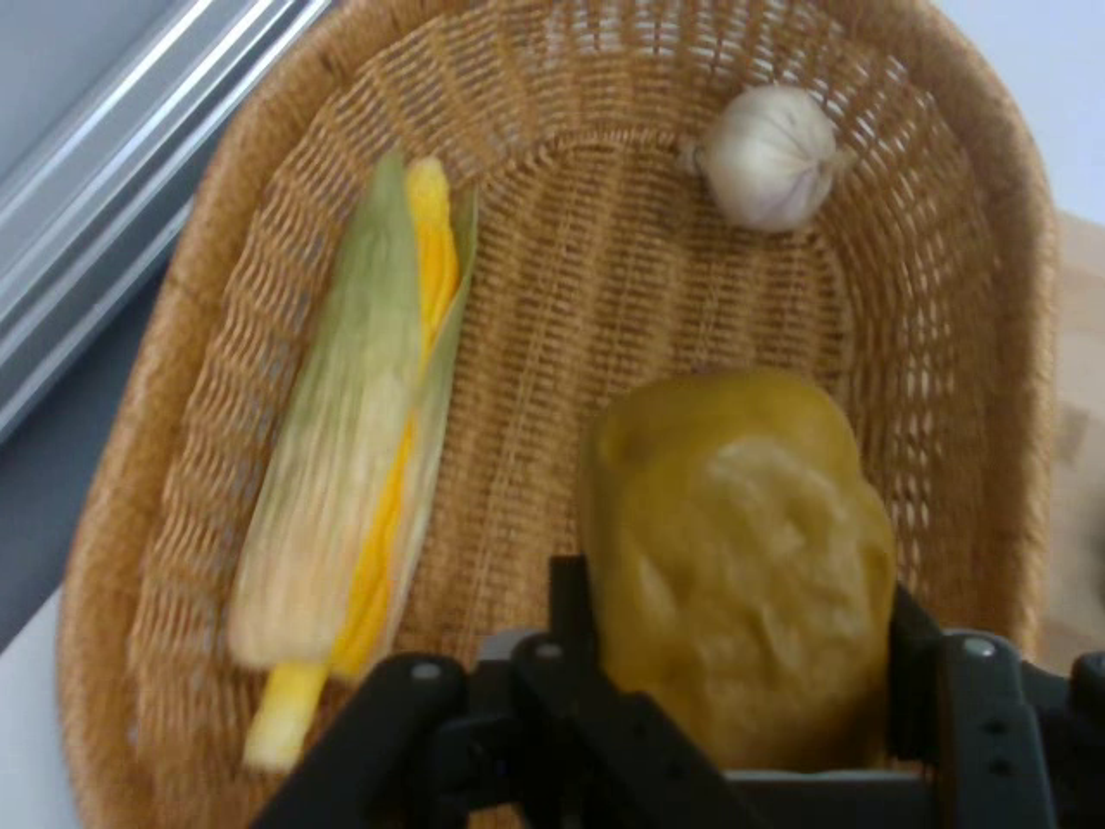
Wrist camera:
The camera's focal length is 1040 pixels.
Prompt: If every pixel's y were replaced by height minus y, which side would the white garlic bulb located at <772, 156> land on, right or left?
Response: Right.

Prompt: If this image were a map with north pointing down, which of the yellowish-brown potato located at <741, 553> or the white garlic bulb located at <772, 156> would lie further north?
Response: The yellowish-brown potato.

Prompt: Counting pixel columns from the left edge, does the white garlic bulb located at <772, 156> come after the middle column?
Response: Yes.

